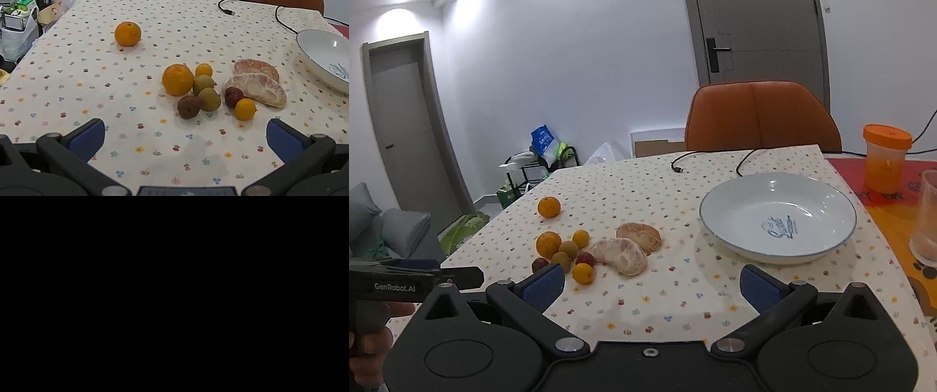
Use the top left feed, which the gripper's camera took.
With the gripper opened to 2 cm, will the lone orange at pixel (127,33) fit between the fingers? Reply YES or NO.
NO
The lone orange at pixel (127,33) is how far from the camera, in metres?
Approx. 0.369 m
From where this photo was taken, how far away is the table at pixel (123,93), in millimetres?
Approx. 292 mm
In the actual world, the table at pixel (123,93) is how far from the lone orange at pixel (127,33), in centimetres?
Approx. 11.3 cm
